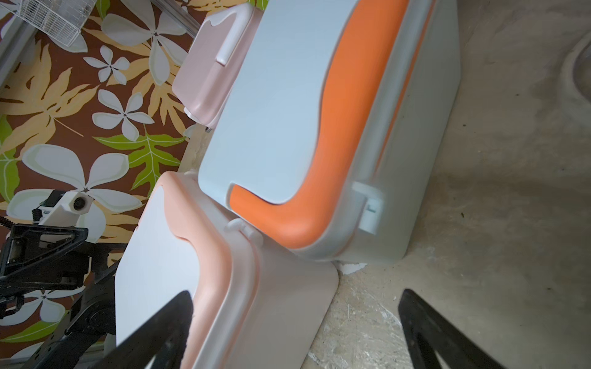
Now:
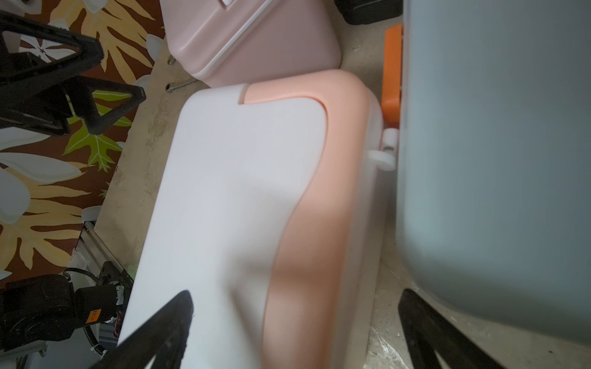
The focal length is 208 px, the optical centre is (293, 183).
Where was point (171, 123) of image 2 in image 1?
hidden
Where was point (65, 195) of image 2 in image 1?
[129, 222]
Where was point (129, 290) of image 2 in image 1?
hidden
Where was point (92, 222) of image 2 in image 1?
hidden
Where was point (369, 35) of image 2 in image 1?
hidden
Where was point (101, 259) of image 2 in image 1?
hidden
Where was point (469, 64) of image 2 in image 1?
[349, 17]
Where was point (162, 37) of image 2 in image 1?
hidden
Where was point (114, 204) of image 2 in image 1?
hidden
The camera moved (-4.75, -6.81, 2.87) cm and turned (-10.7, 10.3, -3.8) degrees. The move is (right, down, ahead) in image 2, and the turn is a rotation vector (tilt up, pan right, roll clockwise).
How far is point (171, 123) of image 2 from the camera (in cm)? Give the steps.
In image 1: hidden, so can't triangulate
Depth by eye ≈ 47.6 cm
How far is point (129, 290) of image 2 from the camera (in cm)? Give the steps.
In image 1: hidden, so can't triangulate
Depth by eye ≈ 41.5 cm
